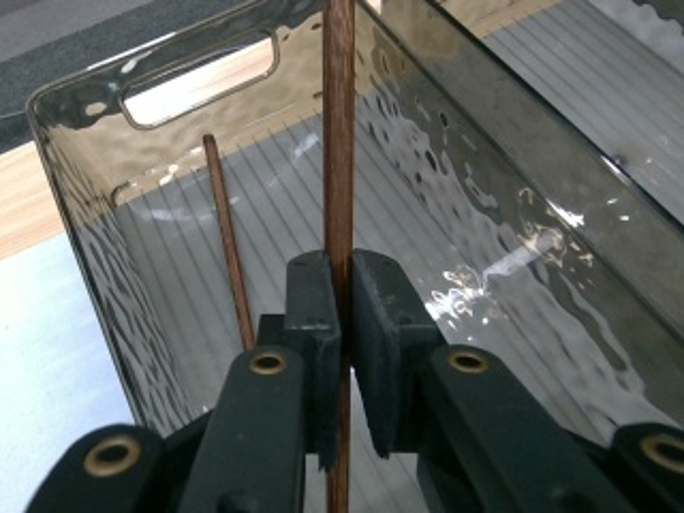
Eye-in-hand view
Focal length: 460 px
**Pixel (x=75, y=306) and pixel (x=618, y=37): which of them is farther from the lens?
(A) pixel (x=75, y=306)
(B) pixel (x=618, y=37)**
(B)

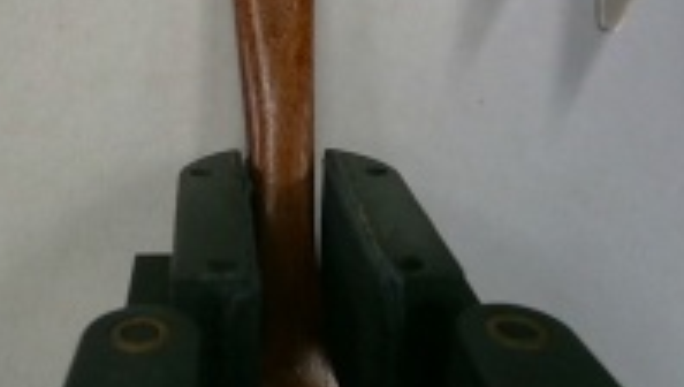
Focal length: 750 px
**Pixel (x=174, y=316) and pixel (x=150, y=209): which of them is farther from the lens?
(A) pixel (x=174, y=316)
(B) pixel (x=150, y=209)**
(B)

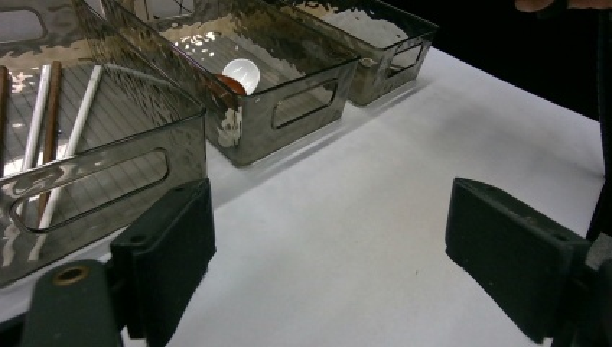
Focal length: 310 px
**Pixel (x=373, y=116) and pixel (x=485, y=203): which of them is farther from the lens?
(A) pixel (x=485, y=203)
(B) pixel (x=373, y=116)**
(B)

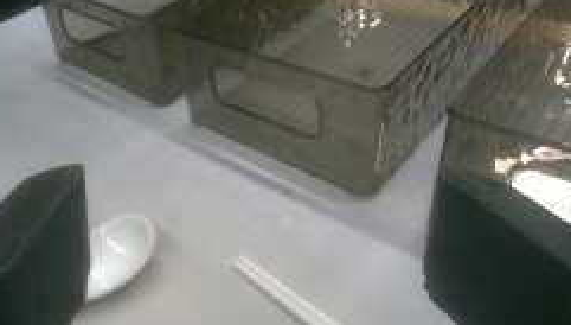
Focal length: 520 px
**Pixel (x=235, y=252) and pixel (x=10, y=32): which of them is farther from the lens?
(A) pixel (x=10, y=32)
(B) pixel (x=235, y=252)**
(A)

